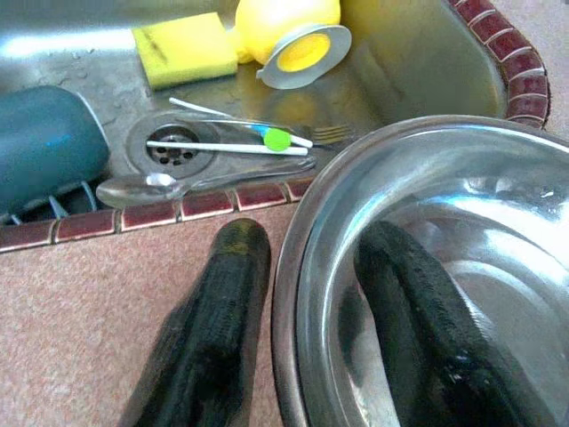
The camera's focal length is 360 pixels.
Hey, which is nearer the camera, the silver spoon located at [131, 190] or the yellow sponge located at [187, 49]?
In the depth comparison of the silver spoon located at [131, 190] and the yellow sponge located at [187, 49], the closer one is the silver spoon.
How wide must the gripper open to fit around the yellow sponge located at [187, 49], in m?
To fit around the yellow sponge located at [187, 49], the fingers should spread 0.084 m.
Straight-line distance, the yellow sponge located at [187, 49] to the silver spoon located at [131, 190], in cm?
The real-world distance between the yellow sponge located at [187, 49] and the silver spoon located at [131, 190] is approximately 15.5 cm.
